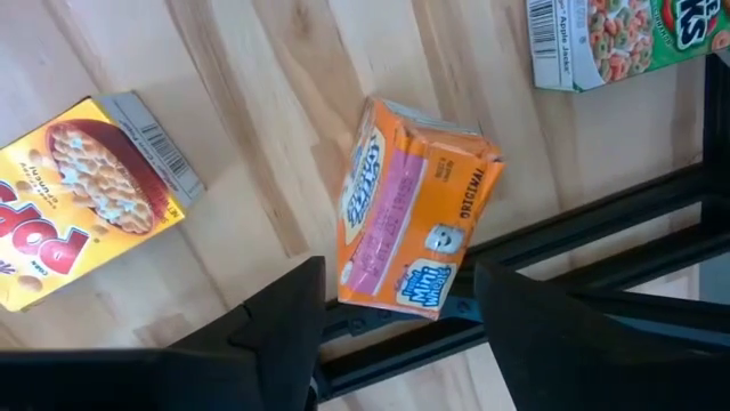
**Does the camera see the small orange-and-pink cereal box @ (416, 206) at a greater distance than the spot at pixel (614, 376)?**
yes

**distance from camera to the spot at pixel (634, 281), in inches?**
11.4 inches, roughly.

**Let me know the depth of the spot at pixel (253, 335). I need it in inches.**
2.5 inches or so.

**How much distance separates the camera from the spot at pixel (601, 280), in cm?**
28.7 centimetres.

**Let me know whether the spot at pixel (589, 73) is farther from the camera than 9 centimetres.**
yes

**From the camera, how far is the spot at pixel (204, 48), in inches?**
About 8.2 inches from the camera.

